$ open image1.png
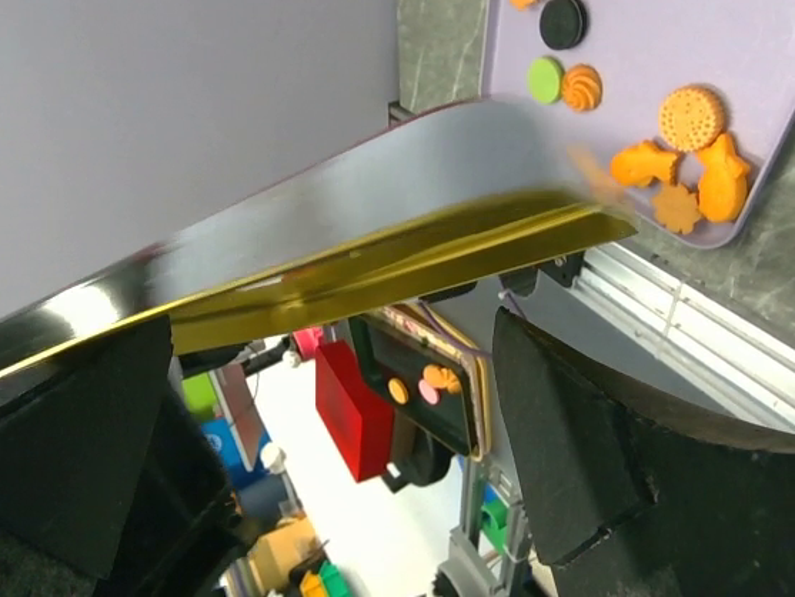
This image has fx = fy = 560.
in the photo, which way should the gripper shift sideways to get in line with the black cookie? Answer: right
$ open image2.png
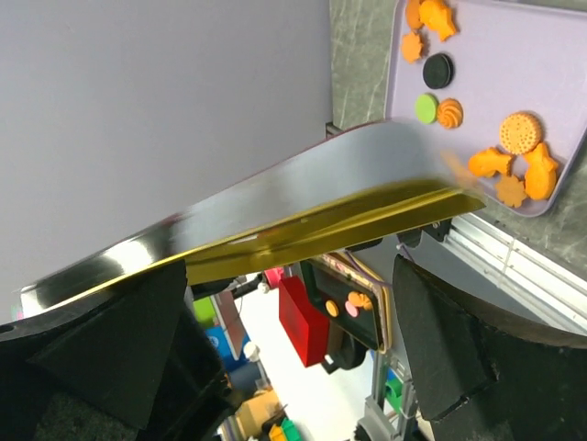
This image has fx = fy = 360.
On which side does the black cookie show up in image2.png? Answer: right
